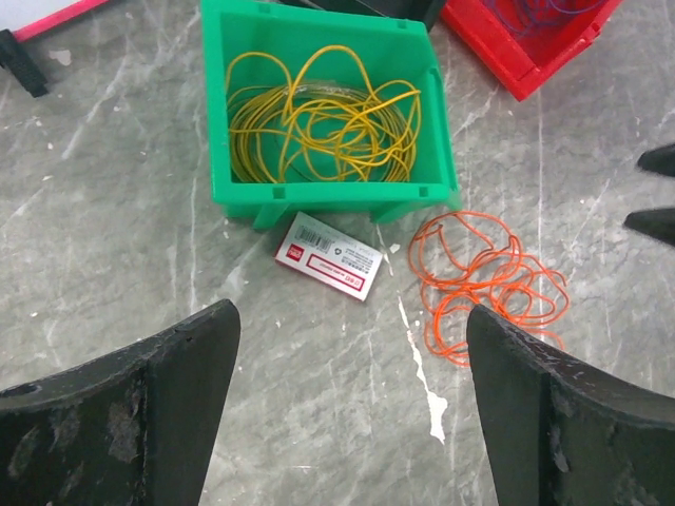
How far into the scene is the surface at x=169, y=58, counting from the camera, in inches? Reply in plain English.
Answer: I'd say 12.9 inches.
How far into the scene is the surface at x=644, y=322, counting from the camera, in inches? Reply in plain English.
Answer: I'd say 16.2 inches.
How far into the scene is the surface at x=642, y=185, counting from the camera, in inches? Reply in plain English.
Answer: I'd say 17.4 inches.
